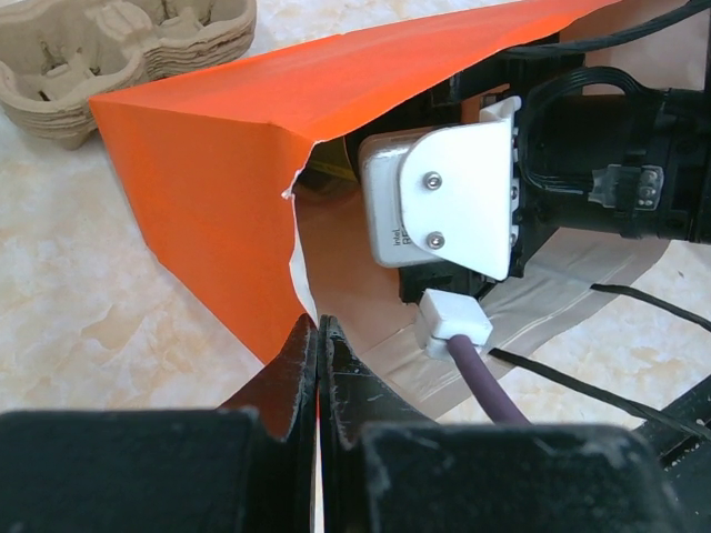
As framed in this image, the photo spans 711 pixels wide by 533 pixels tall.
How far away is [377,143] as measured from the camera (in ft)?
0.53

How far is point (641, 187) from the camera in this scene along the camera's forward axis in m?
0.18

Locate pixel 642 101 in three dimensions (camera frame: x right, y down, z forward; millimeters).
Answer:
(104, -60, 181)

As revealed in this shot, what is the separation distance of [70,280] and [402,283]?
27.8 cm

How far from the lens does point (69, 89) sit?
1.183 ft

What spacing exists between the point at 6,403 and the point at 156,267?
0.431 feet

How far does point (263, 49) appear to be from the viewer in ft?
1.54

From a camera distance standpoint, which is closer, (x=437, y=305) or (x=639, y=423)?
(x=437, y=305)

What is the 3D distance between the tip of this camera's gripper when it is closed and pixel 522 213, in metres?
0.11

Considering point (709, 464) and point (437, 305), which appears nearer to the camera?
point (437, 305)

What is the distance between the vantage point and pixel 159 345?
13.10 inches

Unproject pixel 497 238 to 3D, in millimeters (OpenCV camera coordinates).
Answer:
(45, -9, 158)

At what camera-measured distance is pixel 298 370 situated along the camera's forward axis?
0.323ft

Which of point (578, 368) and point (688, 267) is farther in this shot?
point (688, 267)

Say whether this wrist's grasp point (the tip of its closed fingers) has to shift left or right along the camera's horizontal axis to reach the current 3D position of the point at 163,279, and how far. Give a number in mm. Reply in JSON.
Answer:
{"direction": "left", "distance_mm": 133}

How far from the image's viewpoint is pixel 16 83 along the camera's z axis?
1.011 feet

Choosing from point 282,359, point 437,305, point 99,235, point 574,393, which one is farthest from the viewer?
point 574,393

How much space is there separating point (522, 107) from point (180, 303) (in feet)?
0.88

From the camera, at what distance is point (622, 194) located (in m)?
0.18

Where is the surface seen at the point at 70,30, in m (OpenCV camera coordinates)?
(-0.224, -0.185, 0.357)

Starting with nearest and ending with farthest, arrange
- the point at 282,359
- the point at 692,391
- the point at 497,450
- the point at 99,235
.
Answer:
the point at 497,450 < the point at 282,359 < the point at 99,235 < the point at 692,391

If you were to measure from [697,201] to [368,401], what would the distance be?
0.515 ft

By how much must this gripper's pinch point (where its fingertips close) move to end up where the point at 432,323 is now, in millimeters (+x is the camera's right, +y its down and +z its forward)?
(35, -2, 3)

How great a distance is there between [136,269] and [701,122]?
1.108ft

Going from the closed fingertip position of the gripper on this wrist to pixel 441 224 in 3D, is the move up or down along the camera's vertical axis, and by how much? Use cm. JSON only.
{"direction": "up", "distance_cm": 3.3}

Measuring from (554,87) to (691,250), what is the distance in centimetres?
42.1

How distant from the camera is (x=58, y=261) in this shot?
0.34 m
